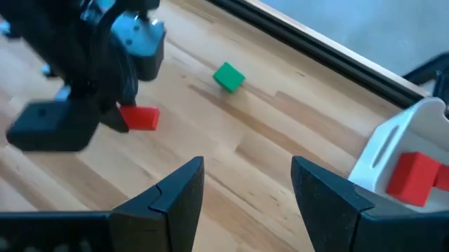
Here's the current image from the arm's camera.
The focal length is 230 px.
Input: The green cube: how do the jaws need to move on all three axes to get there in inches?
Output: Left by 0.4 inches, up by 0.3 inches, forward by 9.3 inches.
